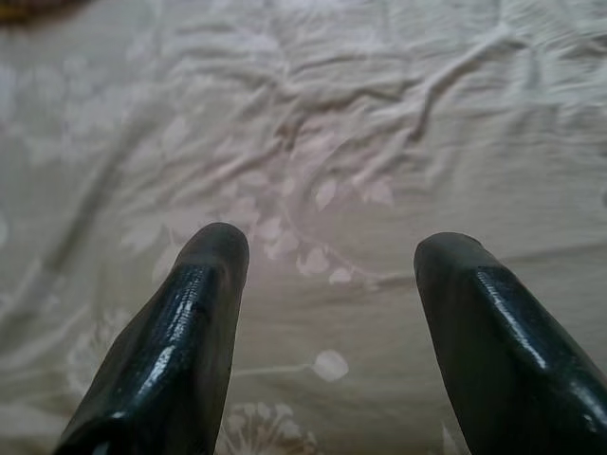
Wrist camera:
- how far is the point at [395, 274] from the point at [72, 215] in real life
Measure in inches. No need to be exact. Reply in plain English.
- About 10 inches.
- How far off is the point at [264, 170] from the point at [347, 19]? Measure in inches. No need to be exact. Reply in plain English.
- Around 10 inches.
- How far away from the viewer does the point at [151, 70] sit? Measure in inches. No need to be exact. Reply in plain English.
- Roughly 16 inches from the viewpoint.
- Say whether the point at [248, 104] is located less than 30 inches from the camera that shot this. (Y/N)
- Y
